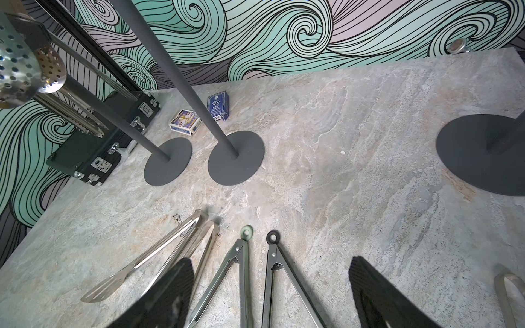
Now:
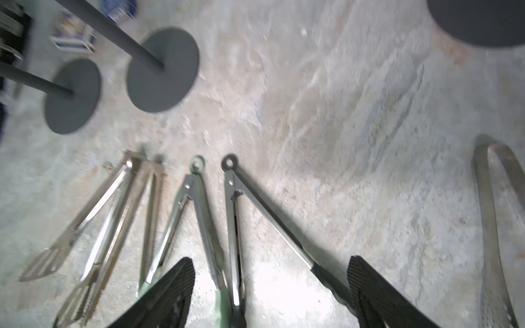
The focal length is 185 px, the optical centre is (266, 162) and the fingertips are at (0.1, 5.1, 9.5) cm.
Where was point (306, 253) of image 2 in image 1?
out of view
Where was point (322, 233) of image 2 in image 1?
[349, 326]
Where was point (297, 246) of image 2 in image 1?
out of view
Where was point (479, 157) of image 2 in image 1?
[499, 285]
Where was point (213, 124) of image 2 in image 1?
[265, 203]
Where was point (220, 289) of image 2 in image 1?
out of view
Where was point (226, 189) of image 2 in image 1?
[268, 260]
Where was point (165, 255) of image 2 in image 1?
[202, 311]
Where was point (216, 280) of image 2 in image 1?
out of view
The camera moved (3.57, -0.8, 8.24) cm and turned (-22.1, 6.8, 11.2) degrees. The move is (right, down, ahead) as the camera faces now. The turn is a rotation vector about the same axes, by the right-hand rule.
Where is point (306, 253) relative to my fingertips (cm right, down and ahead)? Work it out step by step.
Match in image 1: out of view, so can't triangulate
Depth ~ 21.6 cm
Right of the camera ~ 4.6 cm
Down from the camera ~ 10.0 cm
From the fingertips = (right, down, depth) - fingertips = (4.6, 10.0, 21.6) - (0.1, 5.1, 9.5) = (4.5, 4.9, 12.1) cm
Between the fingers? no
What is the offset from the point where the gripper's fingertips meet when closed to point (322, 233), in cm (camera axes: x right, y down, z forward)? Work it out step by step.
Match in image 1: (349, 326)
Lens distortion: small, but non-square pixels can throw off triangulation
Depth ~ 22.2 cm
Right of the camera ~ 6.7 cm
Down from the camera ~ 7.9 cm
From the fingertips = (right, down, depth) - fingertips = (6.7, 7.9, 22.2) - (0.1, 5.1, 9.5) = (6.6, 2.8, 12.7) cm
Between the fingers? no
